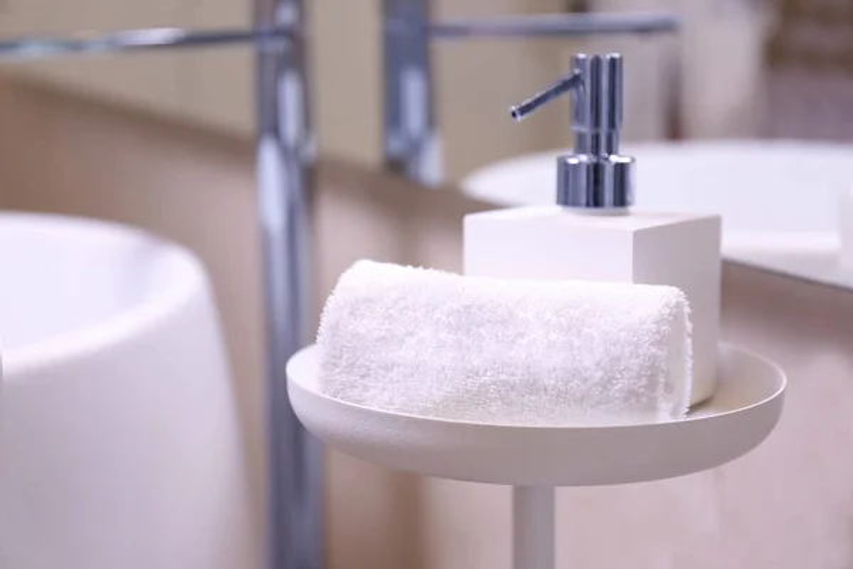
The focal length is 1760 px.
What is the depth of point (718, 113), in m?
0.970
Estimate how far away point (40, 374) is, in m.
0.847
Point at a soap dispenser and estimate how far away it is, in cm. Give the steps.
Position in the image: (603, 219)
Edge pixels: (515, 108), (714, 390)
Size in the image = √((714 - 515)² + (390 - 108)²) = 345 px
Real size ≈ 14.5 cm
Distance = focal length · real size / size in the image = 1760 · 14.5 / 345 = 74.0 cm
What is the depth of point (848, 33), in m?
0.906
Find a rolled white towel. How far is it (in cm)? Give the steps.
Position in the image: (505, 349)
Edge pixels: (320, 334), (690, 360)
Size in the image = √((690 - 320)² + (360 - 334)²) = 371 px
Real size ≈ 14.3 cm
Distance = focal length · real size / size in the image = 1760 · 14.3 / 371 = 67.8 cm
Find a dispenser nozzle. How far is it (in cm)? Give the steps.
Position in the image: (590, 134)
Edge pixels: (582, 54), (599, 208)
Size in the image = √((599 - 582)² + (208 - 54)²) = 155 px
Real size ≈ 6.5 cm
Distance = focal length · real size / size in the image = 1760 · 6.5 / 155 = 73.8 cm
